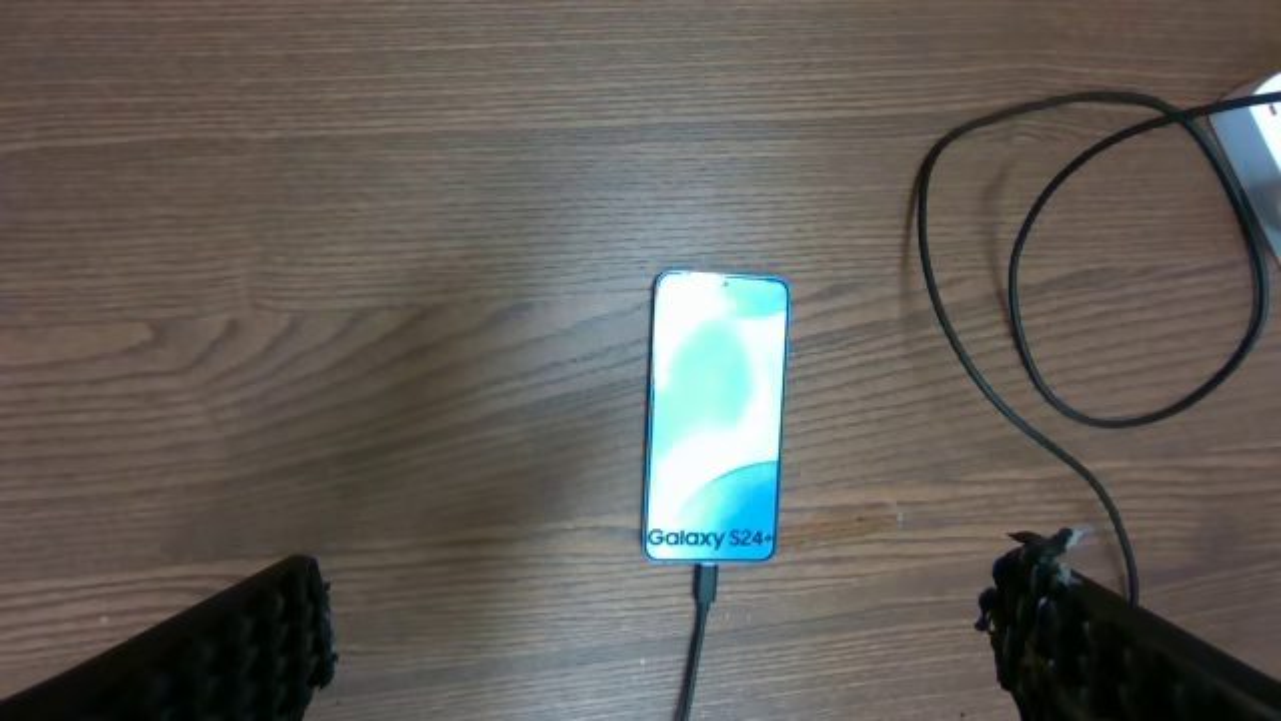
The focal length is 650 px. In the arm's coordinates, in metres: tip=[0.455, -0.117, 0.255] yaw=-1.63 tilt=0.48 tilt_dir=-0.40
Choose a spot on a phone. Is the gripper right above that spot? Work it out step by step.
Phone: at (723, 313)
Where the gripper would land: (557, 419)
Gap right in the image ≈ 0.088 m
Gap up in the image ≈ 0.058 m
Image right, in the arm's axes = (cos(yaw), sin(yaw)) = (cos(-1.63), sin(-1.63)) = (-0.059, -0.998)
Image up, in the arm's axes = (-sin(yaw), cos(yaw)) = (0.998, -0.059)
Move = gap right * image right + gap up * image up = 0.088 * (-0.059, -0.998) + 0.058 * (0.998, -0.059) = (0.053, -0.091) m
New position = tip + move = (0.455, -0.117) + (0.053, -0.091) = (0.508, -0.208) m
Distance to move = sqrt(0.053^2 + (-0.091)^2) = 0.105 m
Lined up (within 0.02 m)? 0.105 >= 0.02, so no
